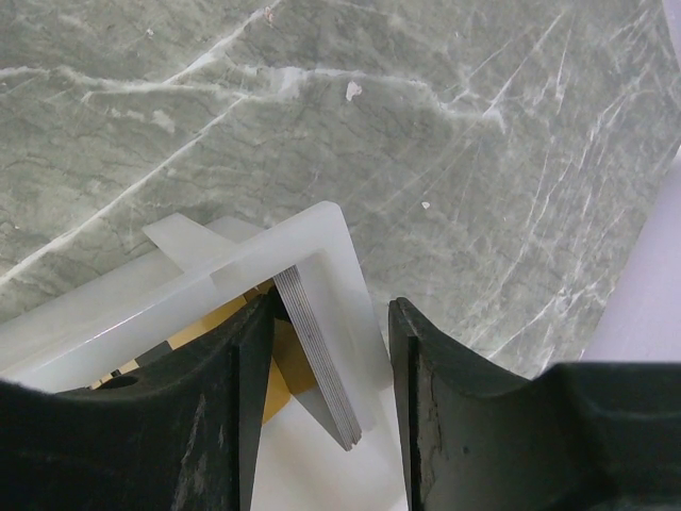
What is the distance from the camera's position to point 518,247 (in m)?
0.297

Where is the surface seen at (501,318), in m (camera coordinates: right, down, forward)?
(0.111, 0.048, 0.304)

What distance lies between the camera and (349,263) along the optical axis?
4.64 inches

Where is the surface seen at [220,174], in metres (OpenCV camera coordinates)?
(-0.052, -0.032, 0.170)

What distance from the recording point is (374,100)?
8.06 inches

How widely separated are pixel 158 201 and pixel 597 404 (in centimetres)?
16.0

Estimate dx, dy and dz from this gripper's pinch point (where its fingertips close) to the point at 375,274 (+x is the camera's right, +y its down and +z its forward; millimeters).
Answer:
(17, -5, 78)

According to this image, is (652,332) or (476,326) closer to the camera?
(476,326)

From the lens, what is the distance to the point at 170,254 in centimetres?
13.2

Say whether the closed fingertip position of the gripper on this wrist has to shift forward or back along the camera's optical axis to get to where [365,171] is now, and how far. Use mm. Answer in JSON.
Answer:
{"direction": "forward", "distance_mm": 61}

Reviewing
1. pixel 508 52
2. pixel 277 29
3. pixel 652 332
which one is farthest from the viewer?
pixel 652 332

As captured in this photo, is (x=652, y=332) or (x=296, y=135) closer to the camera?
(x=296, y=135)

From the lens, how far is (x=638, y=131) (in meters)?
0.363

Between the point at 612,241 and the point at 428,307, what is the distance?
0.754ft

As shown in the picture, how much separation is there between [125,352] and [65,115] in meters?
0.095

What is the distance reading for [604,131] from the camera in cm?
33.1

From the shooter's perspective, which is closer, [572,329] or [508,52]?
[508,52]

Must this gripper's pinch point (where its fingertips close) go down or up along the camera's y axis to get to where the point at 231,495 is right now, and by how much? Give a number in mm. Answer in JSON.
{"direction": "down", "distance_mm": 38}

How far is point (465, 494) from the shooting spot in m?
0.066

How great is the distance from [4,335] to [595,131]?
1.241 ft

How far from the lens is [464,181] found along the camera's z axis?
0.252 meters

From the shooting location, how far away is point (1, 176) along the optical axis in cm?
13.2

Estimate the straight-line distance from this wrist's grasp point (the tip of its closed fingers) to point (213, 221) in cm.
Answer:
6.4

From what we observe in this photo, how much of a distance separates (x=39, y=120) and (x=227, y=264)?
0.093 m

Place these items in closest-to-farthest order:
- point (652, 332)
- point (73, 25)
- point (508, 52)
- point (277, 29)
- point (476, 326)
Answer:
point (73, 25)
point (277, 29)
point (508, 52)
point (476, 326)
point (652, 332)

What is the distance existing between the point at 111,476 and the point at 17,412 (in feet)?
0.066

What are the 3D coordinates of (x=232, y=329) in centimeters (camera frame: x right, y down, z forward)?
(-3.0, 2.0, 11.0)
